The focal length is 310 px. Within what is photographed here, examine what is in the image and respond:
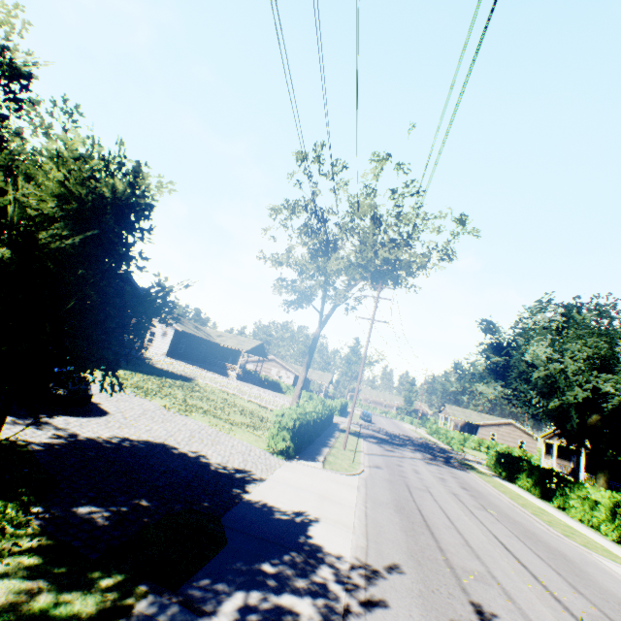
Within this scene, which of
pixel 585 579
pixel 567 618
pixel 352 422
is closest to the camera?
pixel 567 618

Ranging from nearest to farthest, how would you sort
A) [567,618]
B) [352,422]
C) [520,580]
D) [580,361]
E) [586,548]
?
[567,618] < [520,580] < [586,548] < [580,361] < [352,422]

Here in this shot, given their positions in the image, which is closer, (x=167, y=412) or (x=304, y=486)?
(x=304, y=486)

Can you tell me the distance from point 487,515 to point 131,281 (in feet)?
89.7

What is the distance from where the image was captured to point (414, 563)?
788cm

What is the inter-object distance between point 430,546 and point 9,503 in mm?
10186

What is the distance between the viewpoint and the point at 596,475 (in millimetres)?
19484

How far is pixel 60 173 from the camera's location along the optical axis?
4.15 meters

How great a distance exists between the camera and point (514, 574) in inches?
346

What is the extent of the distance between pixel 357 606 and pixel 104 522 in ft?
16.4

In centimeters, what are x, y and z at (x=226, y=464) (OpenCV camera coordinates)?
(-302, 553, 1116)

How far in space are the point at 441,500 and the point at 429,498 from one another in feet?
2.63

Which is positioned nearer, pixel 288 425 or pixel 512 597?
pixel 512 597

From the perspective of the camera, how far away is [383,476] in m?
16.2

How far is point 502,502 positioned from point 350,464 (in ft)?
30.8

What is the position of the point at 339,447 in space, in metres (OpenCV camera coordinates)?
(1.88, 9.02, 20.41)

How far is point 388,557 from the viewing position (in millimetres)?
7809

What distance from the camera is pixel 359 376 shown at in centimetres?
2122

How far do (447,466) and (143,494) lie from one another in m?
25.7

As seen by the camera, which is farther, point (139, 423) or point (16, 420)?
point (139, 423)

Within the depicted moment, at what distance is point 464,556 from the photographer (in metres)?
9.09

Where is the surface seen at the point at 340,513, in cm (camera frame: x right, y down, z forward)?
(92, 632, 966)

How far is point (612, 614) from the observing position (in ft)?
26.2
